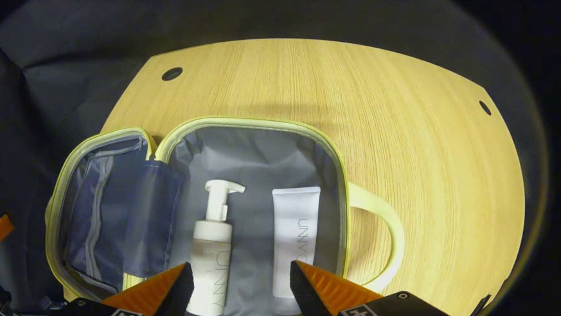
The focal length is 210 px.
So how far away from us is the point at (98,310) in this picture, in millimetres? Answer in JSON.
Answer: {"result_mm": 37}
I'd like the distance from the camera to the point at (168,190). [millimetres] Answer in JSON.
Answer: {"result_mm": 226}
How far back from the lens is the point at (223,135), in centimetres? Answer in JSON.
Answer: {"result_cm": 26.1}
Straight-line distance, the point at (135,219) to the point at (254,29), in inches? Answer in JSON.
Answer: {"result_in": 19.5}
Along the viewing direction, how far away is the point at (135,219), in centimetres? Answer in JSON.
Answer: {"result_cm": 17.8}
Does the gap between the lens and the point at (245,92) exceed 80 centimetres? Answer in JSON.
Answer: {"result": false}
